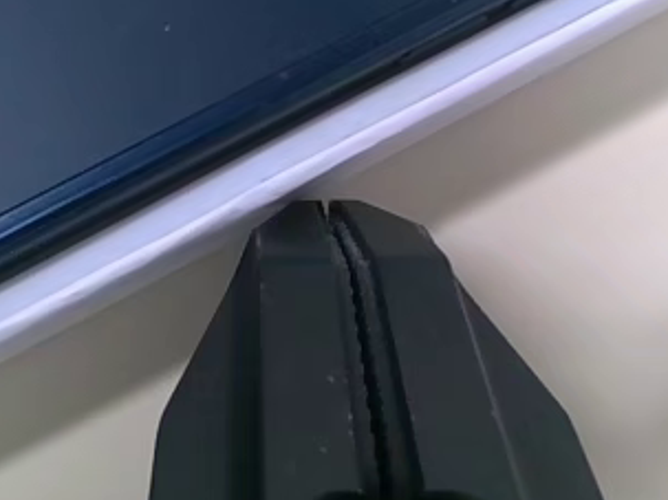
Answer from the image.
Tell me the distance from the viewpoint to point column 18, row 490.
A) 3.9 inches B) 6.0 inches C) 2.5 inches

A

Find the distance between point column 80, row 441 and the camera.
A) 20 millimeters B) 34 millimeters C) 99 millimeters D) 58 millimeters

C

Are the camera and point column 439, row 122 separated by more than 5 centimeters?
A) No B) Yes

B

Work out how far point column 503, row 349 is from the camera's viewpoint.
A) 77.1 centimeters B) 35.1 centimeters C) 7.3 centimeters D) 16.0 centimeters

C

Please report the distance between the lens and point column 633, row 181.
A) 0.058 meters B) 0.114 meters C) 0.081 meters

B

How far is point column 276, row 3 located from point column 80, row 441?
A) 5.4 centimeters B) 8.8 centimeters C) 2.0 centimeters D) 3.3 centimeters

A

